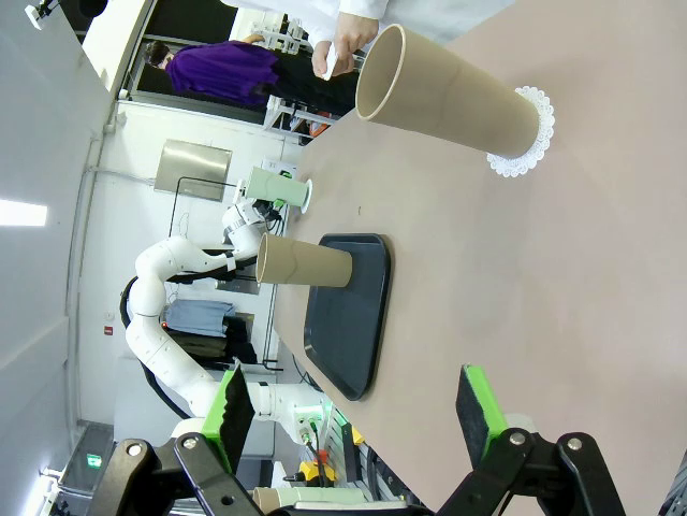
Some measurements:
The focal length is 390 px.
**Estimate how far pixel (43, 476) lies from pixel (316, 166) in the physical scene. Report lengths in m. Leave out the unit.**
4.19

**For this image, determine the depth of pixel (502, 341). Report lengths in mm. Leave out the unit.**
340

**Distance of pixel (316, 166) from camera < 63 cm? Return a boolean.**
False

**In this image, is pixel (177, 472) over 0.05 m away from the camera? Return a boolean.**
True

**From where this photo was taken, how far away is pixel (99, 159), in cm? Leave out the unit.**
373

